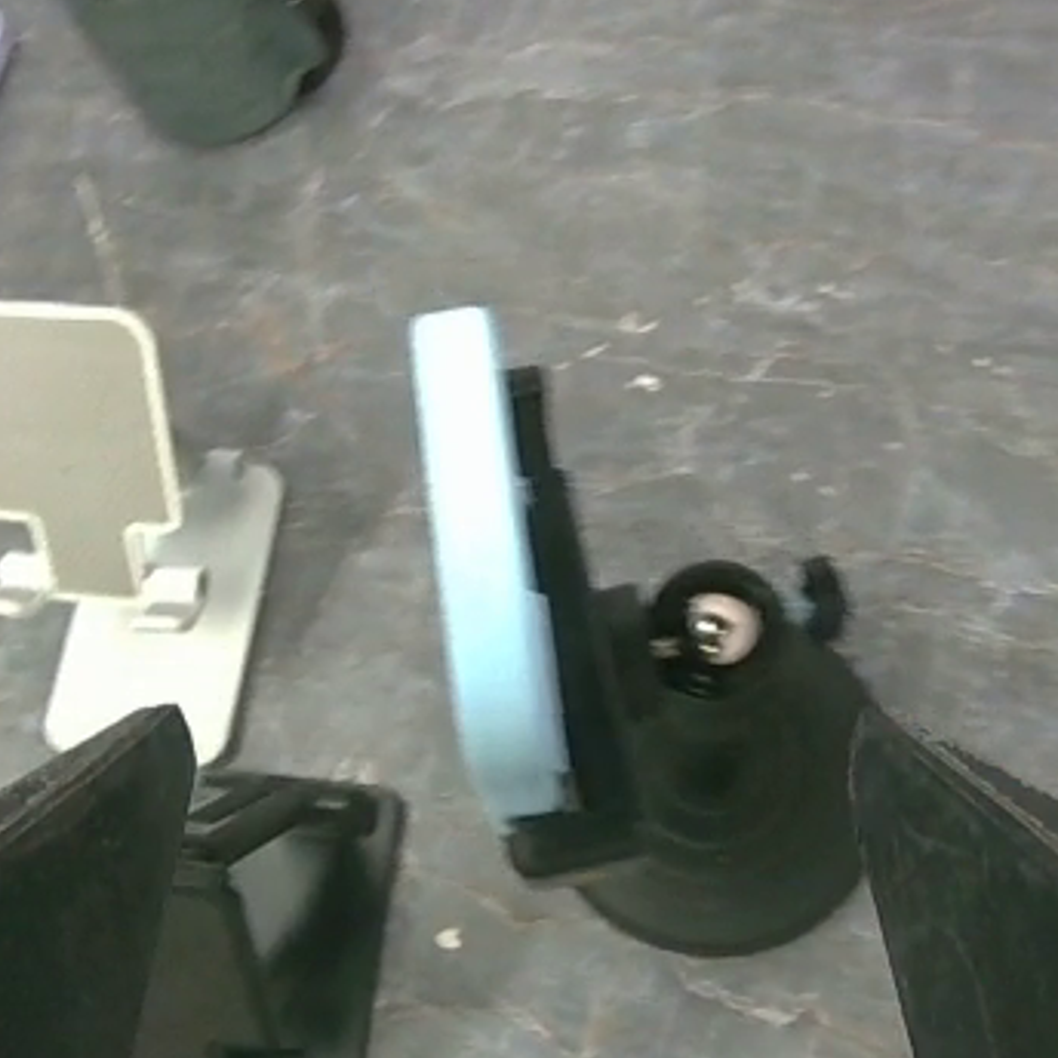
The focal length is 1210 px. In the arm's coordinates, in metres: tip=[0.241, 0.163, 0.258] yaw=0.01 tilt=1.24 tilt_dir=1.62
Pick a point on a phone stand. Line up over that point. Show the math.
Phone stand: pixel (192, 588)
Spot straight below the gripper: (540, 775)
Gap right in the image ≈ -0.125 m
Gap up in the image ≈ 0.094 m
Image right, in the arm's axes = (cos(yaw), sin(yaw)) = (cos(0.01), sin(0.01)) = (1.000, 0.010)
Image up, in the arm's axes = (-sin(yaw), cos(yaw)) = (-0.010, 1.000)
Move = gap right × image right + gap up × image up = -0.125 × (1.000, 0.010) + 0.094 × (-0.010, 1.000) = (-0.126, 0.093) m
Goal = tip + move = (0.241, 0.163) + (-0.126, 0.093) = (0.115, 0.256) m
Distance to move = √((-0.126)² + 0.093²) = 0.157 m
Lined up before the move (within 0.02 m)? 0.157 ≥ 0.02, so no
